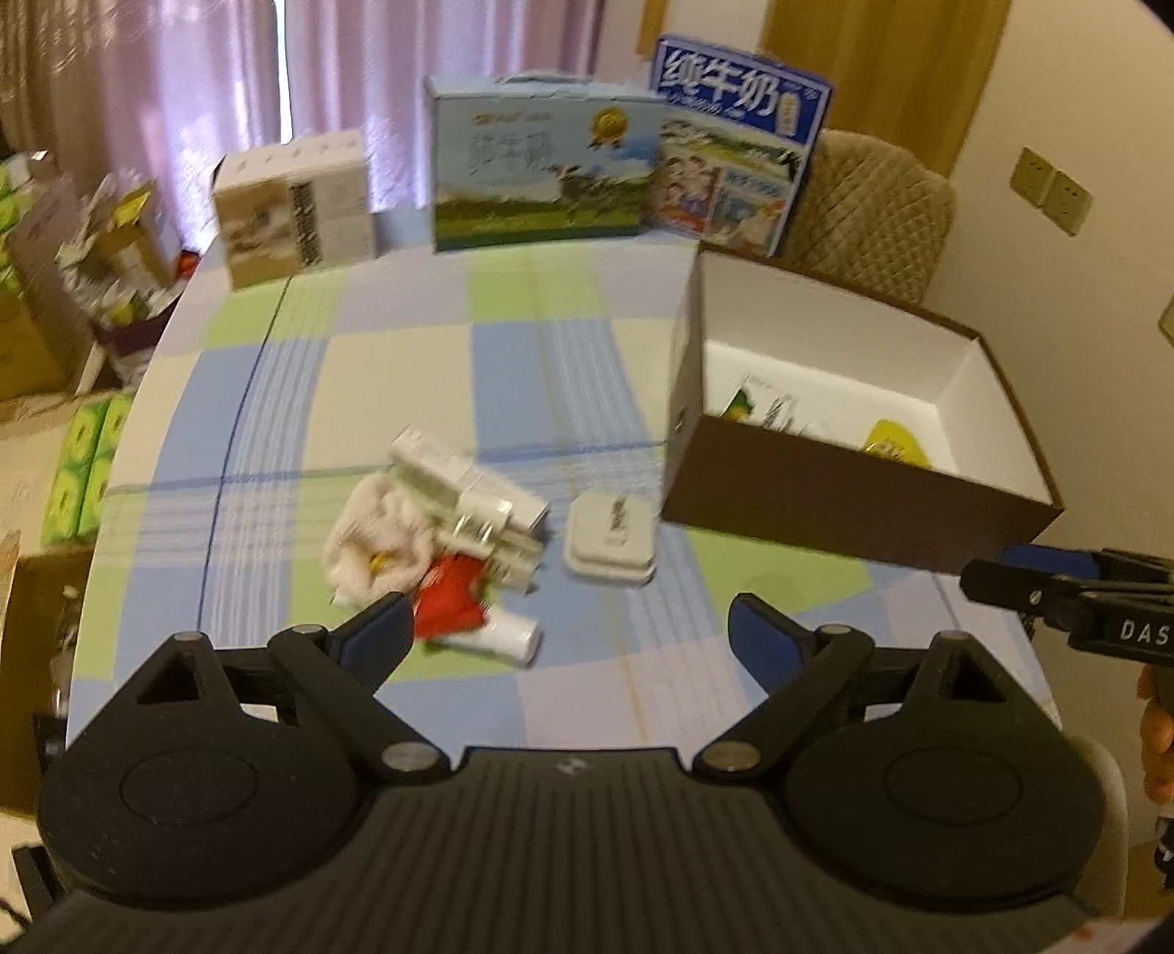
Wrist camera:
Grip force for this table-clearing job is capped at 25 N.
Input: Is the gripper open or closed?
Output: The gripper at the bottom of the view is open.
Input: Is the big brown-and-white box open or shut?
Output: Open
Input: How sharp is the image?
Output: The image is somewhat soft and grainy.
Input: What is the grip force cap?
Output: 25 N
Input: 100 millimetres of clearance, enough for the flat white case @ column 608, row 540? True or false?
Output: True
